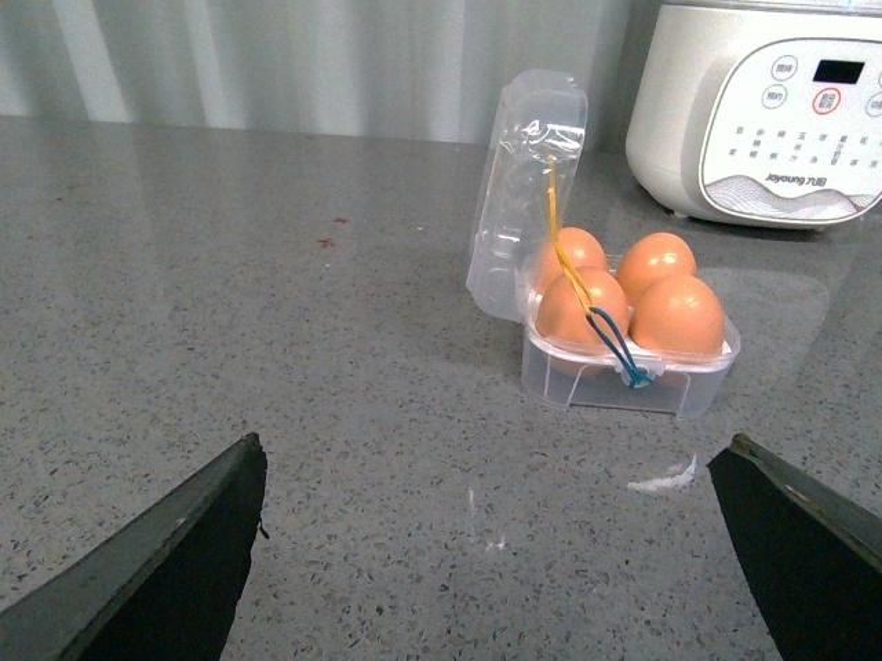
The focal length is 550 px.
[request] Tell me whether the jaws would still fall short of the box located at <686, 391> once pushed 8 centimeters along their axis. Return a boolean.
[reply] true
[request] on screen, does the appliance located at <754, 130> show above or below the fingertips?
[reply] above
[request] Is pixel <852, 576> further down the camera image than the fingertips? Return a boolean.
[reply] true
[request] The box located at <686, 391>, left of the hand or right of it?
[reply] right
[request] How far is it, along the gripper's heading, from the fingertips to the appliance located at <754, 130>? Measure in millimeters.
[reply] 361
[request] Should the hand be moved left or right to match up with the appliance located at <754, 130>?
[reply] right
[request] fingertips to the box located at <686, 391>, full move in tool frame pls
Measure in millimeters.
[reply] 105 right, 78 down, 129 forward
